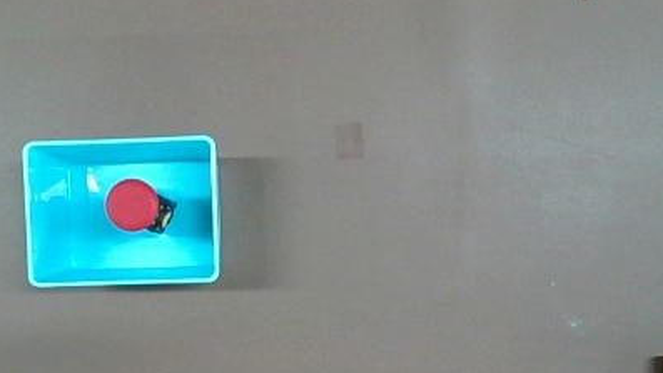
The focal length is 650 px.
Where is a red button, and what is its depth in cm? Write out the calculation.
Pixel: (131, 199)
Edge pixels: (109, 193), (155, 216)
Apparent span = sqrt((155 - 109)^2 + (216 - 193)^2) = 51 px
Actual span: about 3.8 cm
Depth = focal length * actual span / apparent span = 650 * 3.8 / 51 = 48.4 cm
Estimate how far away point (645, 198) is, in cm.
54.3
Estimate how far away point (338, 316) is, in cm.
55.2
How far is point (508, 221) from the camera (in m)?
0.546
